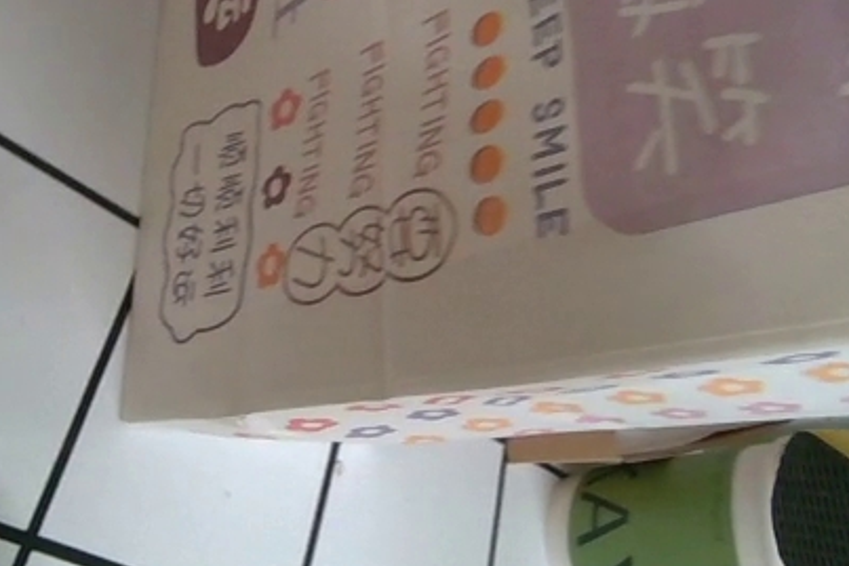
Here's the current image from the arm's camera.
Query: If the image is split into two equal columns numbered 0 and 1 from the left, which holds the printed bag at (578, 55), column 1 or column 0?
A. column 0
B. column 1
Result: B
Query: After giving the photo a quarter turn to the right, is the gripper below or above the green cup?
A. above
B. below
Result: A
